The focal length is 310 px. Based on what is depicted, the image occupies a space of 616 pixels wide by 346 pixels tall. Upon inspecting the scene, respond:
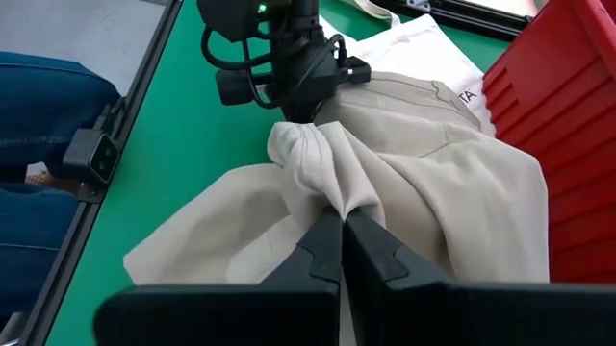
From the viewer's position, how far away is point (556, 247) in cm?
38.3

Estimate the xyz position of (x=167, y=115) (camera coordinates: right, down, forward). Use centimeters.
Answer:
(-18.2, -7.5, 40.2)

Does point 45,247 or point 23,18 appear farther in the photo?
point 23,18

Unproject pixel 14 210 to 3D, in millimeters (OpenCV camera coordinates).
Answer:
(-370, 47, 390)

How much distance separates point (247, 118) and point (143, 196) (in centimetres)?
16.3

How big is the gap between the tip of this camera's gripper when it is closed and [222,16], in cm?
23.1

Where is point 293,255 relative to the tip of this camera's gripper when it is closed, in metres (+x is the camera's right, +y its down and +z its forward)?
(-0.014, 0.000, -0.038)

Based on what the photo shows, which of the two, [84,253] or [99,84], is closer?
[84,253]

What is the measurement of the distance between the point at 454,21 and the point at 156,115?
1.933 feet

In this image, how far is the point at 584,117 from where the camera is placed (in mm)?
358

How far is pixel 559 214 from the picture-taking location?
382mm

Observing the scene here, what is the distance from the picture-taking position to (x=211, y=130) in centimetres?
40.6

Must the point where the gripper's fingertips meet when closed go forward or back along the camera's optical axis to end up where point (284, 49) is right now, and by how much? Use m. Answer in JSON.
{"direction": "forward", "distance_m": 0.211}

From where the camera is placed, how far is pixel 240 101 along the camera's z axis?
34.2 centimetres

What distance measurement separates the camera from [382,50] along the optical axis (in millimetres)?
535

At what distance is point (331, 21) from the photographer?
1.807 ft

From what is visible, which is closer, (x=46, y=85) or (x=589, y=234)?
(x=589, y=234)

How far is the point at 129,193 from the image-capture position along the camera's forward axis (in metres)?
0.348

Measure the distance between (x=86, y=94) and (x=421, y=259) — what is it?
58.1cm

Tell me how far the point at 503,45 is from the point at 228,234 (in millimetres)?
679

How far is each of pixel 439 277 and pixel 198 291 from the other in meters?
0.046

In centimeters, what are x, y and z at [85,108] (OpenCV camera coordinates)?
(-35.1, -10.3, 48.6)

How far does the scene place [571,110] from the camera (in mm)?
376

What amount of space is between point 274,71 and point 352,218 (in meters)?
0.280

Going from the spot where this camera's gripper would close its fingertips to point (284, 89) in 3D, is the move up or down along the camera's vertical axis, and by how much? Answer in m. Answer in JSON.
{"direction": "up", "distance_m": 0.109}

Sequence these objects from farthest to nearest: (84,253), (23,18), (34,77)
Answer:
(23,18), (34,77), (84,253)

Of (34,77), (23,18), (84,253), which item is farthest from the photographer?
(23,18)
